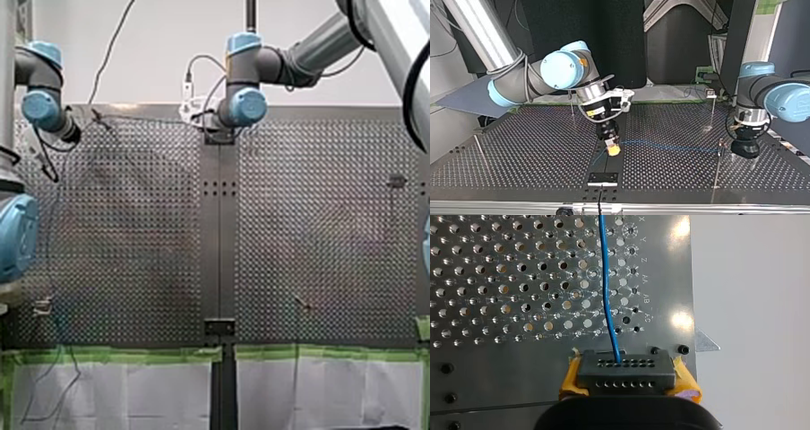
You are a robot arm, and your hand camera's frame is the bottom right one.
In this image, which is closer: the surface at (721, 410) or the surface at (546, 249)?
the surface at (546, 249)
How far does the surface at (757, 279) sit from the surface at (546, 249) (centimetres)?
23.4 cm
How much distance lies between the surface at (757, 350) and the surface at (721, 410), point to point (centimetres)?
8.5 cm
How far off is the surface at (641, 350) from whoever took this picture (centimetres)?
28.4 cm
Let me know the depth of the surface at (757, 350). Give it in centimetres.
32.0 cm
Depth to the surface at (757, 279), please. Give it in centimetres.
30.8 cm
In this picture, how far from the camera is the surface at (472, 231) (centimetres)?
26.3 cm
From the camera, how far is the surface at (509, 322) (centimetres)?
27.2 cm
